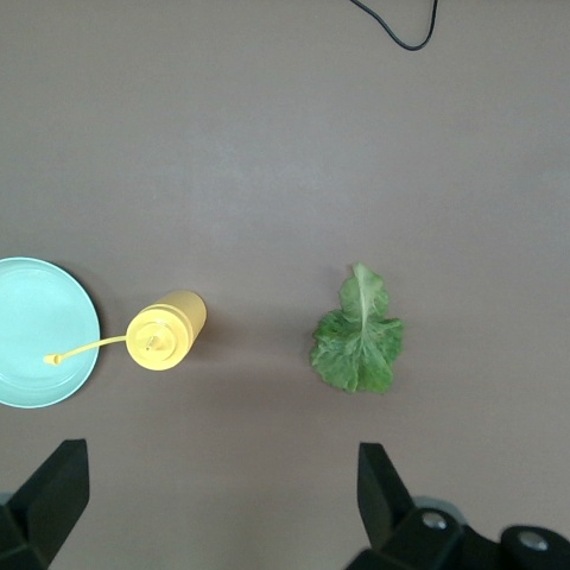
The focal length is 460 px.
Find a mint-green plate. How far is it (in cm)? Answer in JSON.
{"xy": [25, 334], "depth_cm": 61.1}
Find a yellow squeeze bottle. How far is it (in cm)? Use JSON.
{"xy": [166, 334], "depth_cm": 43.8}
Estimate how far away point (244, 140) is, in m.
0.585
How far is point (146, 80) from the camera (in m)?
0.579
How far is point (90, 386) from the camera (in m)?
0.623
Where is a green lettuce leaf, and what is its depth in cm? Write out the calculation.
Location: (355, 339)
Edge pixels: (343, 389), (377, 274)
Apparent size = sqrt((377 - 343)^2 + (389 - 274)^2) = 120 px
True size: about 15.8 cm
Depth = focal length * true size / apparent size = 460 * 15.8 / 120 = 60.6 cm
